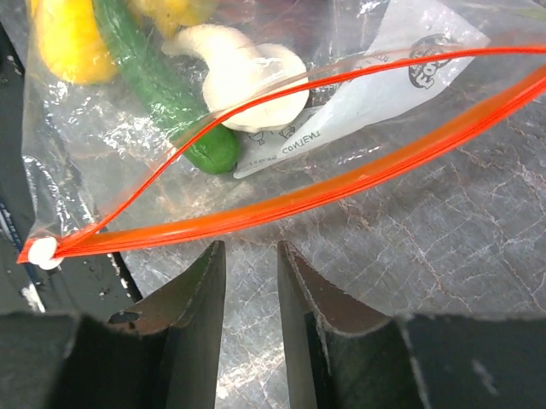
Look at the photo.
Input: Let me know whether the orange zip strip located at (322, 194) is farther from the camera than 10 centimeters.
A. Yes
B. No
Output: A
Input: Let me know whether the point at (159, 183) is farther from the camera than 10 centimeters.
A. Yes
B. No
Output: A
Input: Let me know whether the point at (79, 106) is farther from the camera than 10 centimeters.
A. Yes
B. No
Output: A
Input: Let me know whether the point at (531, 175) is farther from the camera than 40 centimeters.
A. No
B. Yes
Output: A
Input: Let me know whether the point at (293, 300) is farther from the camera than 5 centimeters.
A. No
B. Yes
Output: B
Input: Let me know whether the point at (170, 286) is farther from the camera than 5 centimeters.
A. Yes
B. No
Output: A
